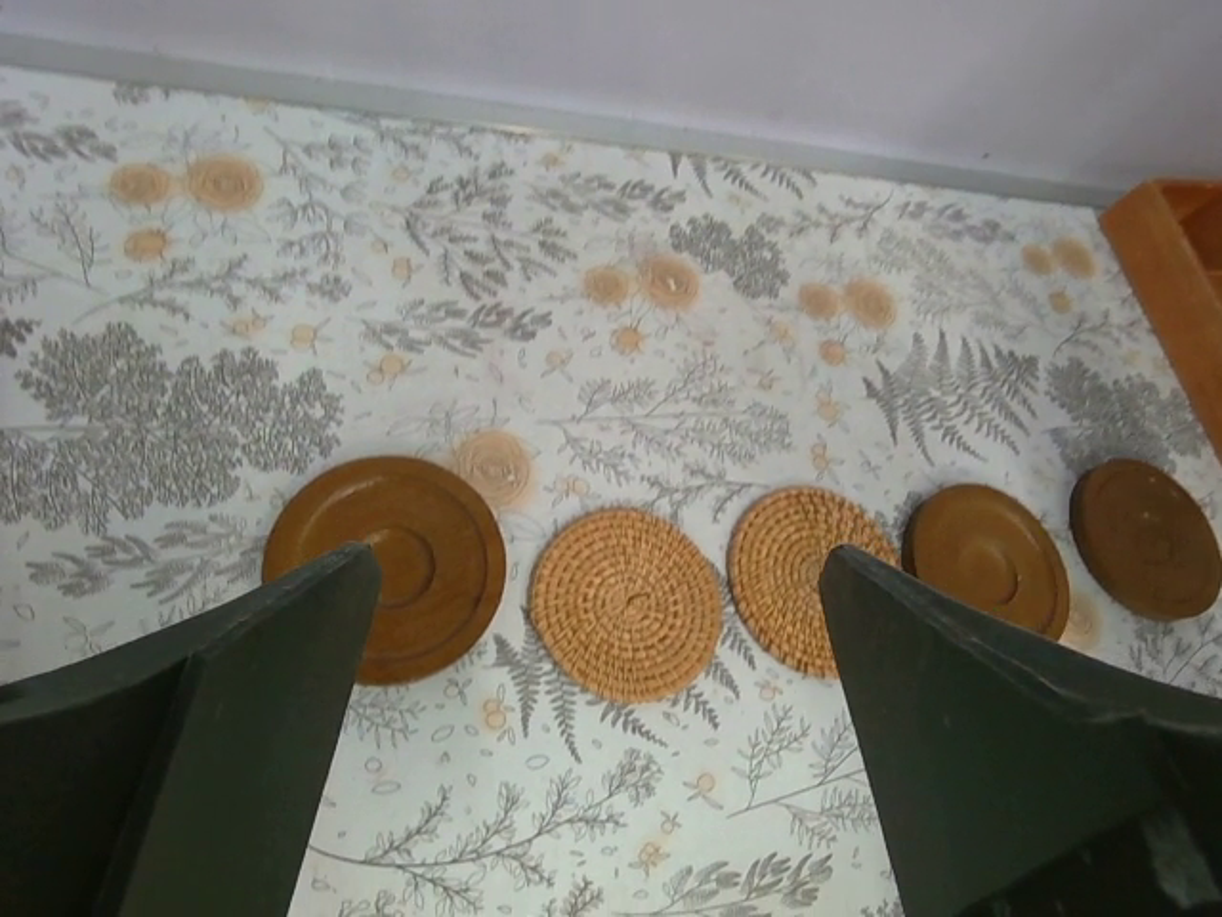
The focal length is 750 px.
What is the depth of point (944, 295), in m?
0.53
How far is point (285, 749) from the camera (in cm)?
11.0
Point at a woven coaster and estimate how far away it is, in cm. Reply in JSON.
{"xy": [625, 600], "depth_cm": 37.4}
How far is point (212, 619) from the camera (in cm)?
10.2
